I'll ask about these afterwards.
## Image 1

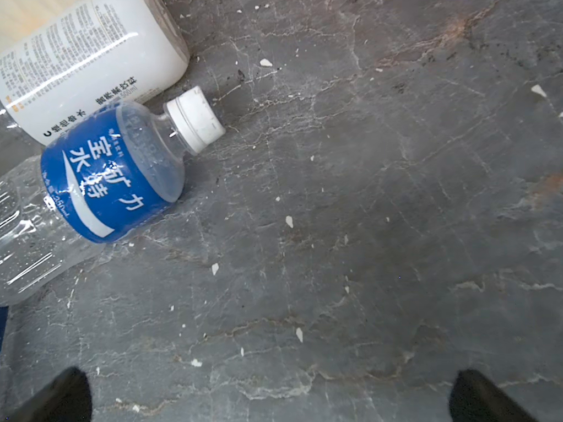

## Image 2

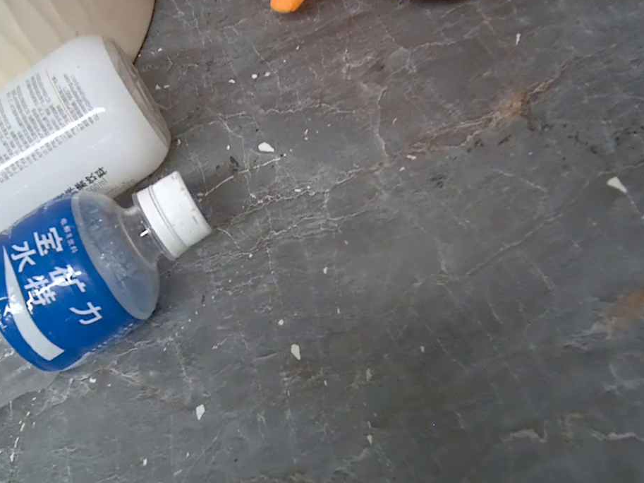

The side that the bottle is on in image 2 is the left.
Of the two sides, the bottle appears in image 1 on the left.
